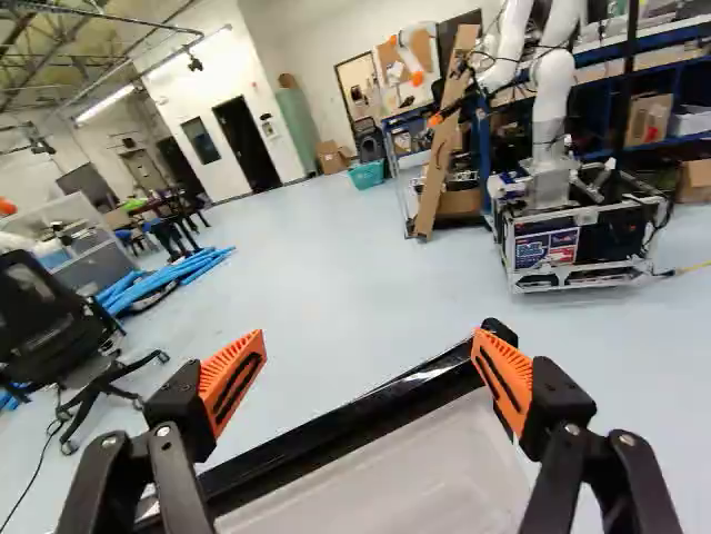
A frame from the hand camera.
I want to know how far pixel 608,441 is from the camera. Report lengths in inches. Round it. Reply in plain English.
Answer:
The camera sees pixel 608,441 at a depth of 4 inches.
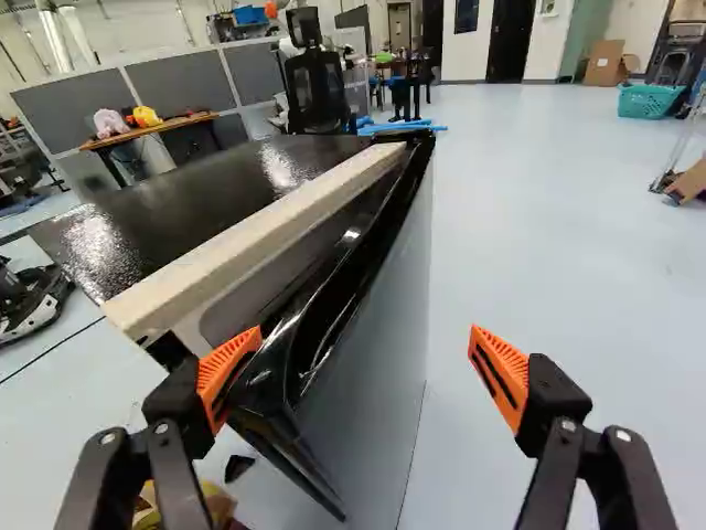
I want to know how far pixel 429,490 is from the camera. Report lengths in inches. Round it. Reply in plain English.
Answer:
The camera sees pixel 429,490 at a depth of 27 inches.
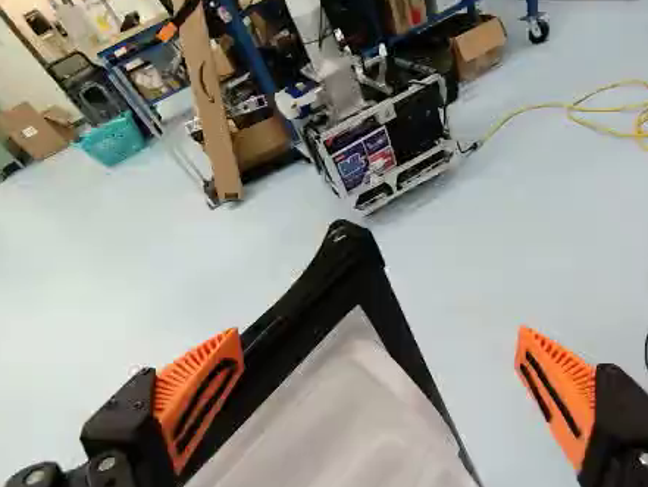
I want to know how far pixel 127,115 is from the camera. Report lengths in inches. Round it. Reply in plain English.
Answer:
The camera sees pixel 127,115 at a depth of 153 inches.
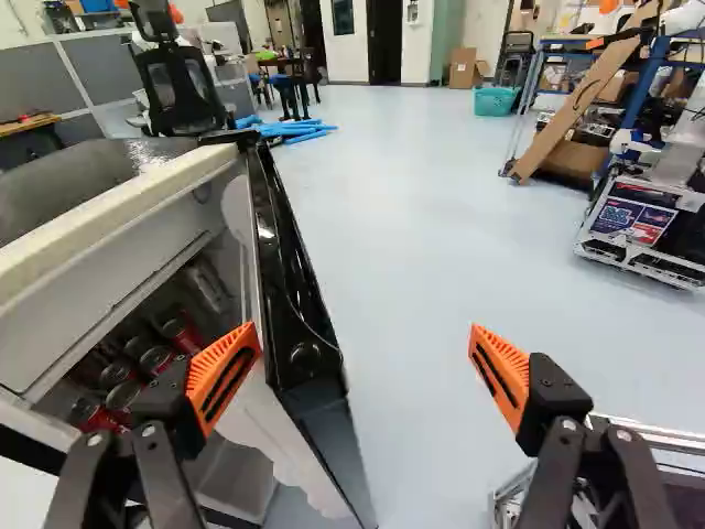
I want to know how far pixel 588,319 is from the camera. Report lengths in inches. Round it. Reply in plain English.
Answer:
The camera sees pixel 588,319 at a depth of 43 inches.
